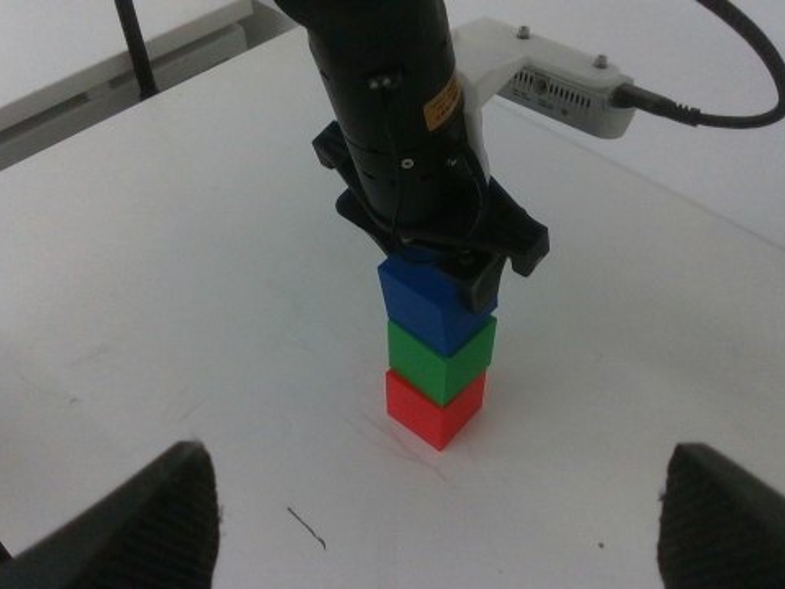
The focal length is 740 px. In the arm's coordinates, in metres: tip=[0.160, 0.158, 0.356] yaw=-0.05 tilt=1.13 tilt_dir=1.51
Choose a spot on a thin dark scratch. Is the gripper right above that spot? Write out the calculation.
Thin dark scratch: pixel (308, 527)
Going straight down, the gripper lands: below the image
Gap right in the image ~ -0.064 m
Gap up in the image ~ 0.167 m
Image right, in the arm's axes = (cos(yaw), sin(yaw)) = (cos(-0.05), sin(-0.05)) = (0.999, -0.050)
Image up, in the arm's axes = (-sin(yaw), cos(yaw)) = (0.050, 0.999)
Move = gap right * image right + gap up * image up = -0.064 * (0.999, -0.050) + 0.167 * (0.050, 0.999) = (-0.056, 0.170) m
New position = tip + move = (0.160, 0.158) + (-0.056, 0.170) = (0.104, 0.328) m
Length of the move = sqrt((-0.056)**2 + 0.170**2) = 0.179 m
Lined up (within 0.02 m)? 0.179 >= 0.02, so no
